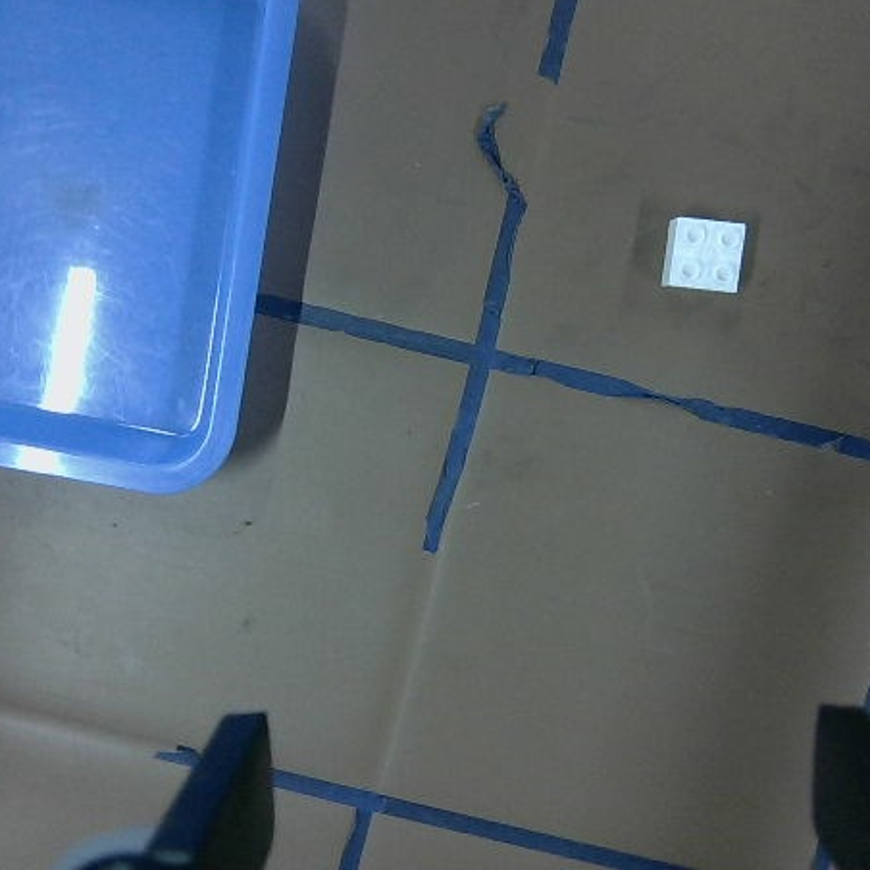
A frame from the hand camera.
hmm, the white block... left of my hand or right?
(A) left (B) right
(B)
How much reach is still needed along the approach axis to get level with the white block?
(A) 25.7 cm (B) 17.5 cm
(A)
Vertical misalignment, gripper frame, to the white block: how much and which way?
(A) up by 10.8 cm (B) down by 10.8 cm
(A)
